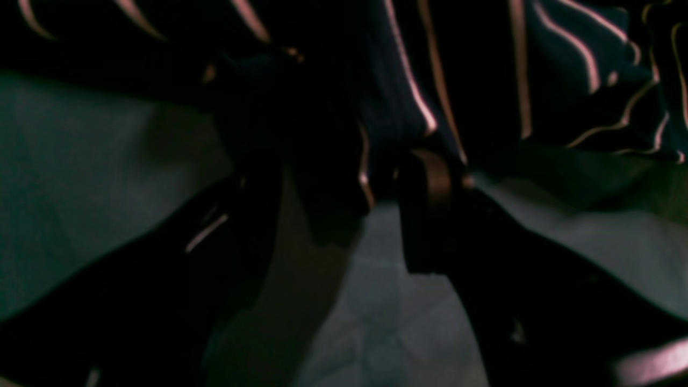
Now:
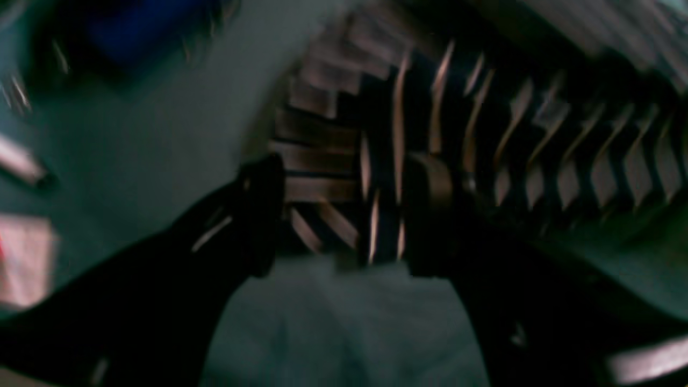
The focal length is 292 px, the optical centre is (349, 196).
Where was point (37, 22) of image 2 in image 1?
out of view
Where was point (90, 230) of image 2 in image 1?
out of view
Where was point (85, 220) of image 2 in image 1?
out of view
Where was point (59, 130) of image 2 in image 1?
out of view
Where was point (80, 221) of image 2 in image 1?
out of view
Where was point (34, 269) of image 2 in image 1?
out of view
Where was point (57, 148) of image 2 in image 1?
out of view
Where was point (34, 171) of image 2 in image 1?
out of view
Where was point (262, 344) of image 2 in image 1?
out of view
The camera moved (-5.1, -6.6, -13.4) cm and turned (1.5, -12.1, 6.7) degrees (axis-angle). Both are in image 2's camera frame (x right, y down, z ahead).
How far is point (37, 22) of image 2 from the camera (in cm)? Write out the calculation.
In image 1: out of view, so can't triangulate
Depth ≈ 21.5 cm
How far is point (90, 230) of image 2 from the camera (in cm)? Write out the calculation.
In image 1: out of view, so can't triangulate
Depth ≈ 22.0 cm
